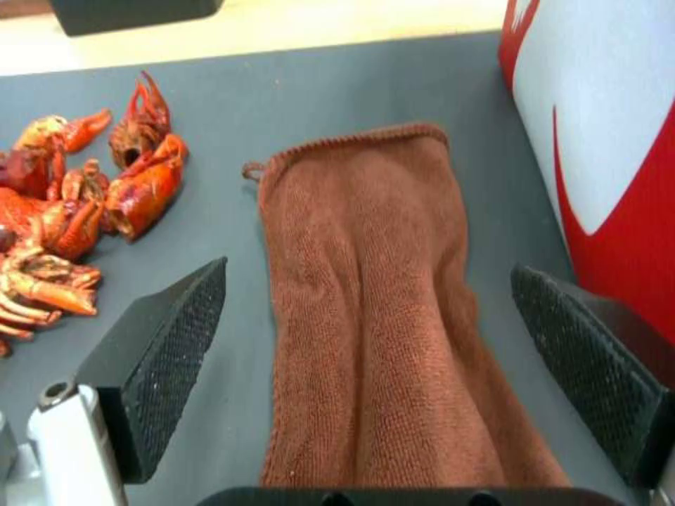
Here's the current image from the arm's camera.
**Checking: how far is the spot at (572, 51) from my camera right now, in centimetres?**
Approx. 15.2 cm.

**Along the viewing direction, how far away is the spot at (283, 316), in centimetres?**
Approx. 15.3 cm.

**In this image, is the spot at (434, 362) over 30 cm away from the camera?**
Nope.

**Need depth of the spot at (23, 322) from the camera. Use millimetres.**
Approx. 182 mm.

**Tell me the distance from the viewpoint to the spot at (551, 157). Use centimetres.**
Approx. 17.9 cm.

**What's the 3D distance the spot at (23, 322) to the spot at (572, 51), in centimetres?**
Approx. 29.1 cm.

